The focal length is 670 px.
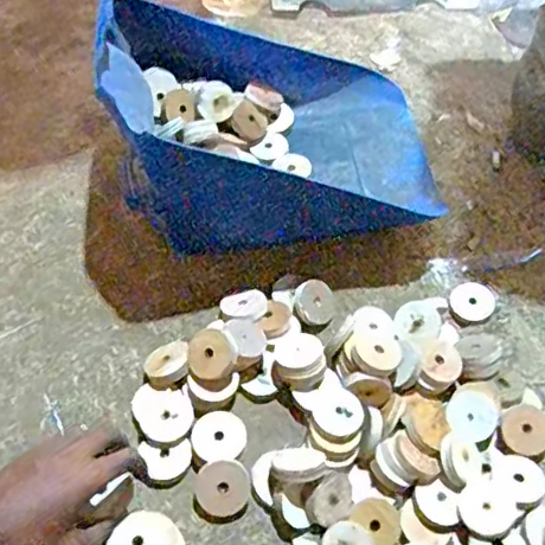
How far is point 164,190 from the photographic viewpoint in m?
0.707

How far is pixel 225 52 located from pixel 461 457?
1.846ft

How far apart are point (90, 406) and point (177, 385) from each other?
91mm

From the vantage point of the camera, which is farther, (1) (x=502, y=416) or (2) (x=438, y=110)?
(2) (x=438, y=110)

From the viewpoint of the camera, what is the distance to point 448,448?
65.3 cm

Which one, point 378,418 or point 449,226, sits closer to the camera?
point 378,418

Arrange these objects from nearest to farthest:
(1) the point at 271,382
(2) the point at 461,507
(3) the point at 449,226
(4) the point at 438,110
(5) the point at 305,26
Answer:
(2) the point at 461,507
(1) the point at 271,382
(3) the point at 449,226
(4) the point at 438,110
(5) the point at 305,26

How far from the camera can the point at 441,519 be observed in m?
0.636

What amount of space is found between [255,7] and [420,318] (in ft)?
2.018

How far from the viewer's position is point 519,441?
0.671 meters

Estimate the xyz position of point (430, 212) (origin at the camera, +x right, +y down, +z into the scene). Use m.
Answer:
(0.185, -0.070, 0.775)

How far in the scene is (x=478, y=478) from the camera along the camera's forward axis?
2.108 ft

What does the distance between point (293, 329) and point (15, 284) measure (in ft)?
1.047

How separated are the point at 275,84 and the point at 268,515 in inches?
21.81

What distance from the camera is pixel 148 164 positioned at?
0.677 m

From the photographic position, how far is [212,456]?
0.641 meters

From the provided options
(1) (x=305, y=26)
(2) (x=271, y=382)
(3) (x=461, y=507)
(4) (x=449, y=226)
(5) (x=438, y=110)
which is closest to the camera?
(3) (x=461, y=507)

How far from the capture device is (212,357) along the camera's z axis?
677 millimetres

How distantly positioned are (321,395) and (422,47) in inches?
24.78

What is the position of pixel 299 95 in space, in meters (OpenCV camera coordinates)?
(0.037, -0.244, 0.914)

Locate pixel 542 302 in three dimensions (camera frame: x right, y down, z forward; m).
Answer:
(0.324, 0.036, 0.796)

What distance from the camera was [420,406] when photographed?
677mm

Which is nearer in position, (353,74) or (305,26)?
(353,74)
